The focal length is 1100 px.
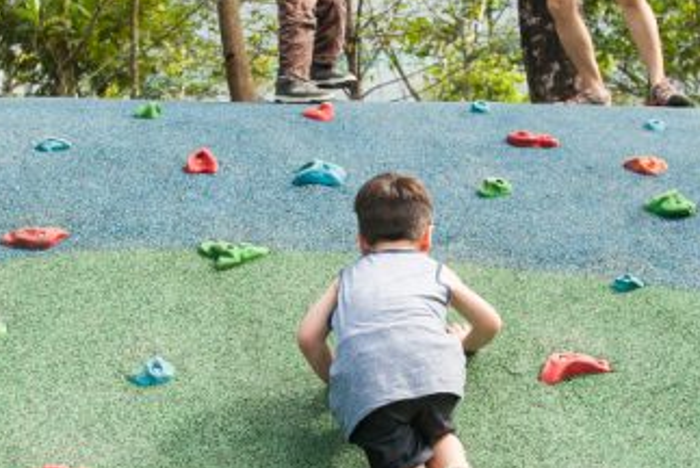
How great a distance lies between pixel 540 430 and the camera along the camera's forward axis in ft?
10.7

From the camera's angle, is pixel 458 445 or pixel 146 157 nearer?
pixel 458 445

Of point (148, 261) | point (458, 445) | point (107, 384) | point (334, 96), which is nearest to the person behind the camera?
point (458, 445)

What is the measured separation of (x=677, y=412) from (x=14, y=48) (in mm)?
17049

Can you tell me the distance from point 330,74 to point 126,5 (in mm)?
11631

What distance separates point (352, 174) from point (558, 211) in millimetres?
982

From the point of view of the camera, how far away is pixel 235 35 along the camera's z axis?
9.01 metres

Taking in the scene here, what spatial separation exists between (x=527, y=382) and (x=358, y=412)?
0.84m

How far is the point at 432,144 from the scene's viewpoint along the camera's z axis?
5.65 metres

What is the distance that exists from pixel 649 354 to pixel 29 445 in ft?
6.55

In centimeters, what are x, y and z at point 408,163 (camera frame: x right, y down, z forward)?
(28, -33, 533)

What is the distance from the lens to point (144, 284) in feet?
13.3

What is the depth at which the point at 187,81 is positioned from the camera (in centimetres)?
2124

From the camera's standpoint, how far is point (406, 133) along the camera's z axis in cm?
583

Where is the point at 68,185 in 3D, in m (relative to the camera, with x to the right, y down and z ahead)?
(-1.24, -0.21, 4.97)

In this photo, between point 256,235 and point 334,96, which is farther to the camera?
point 334,96

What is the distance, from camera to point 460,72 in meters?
18.4

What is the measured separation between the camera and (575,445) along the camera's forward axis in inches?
126

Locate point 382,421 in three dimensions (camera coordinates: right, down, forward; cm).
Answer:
(9, 50, 289)

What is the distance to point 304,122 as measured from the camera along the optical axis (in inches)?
236

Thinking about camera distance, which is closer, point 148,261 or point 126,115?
point 148,261

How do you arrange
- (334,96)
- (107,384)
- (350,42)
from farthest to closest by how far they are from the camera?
(350,42)
(334,96)
(107,384)

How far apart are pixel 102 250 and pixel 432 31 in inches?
591
